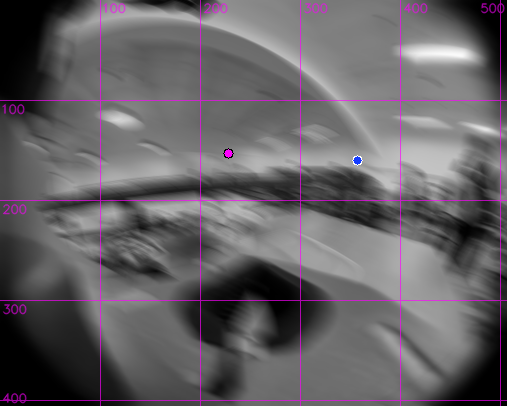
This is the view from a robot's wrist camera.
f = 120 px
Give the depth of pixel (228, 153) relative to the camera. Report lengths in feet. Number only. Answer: 17.7
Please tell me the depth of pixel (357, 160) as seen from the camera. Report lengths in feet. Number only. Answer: 12.5
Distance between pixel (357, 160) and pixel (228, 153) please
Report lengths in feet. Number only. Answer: 18.4
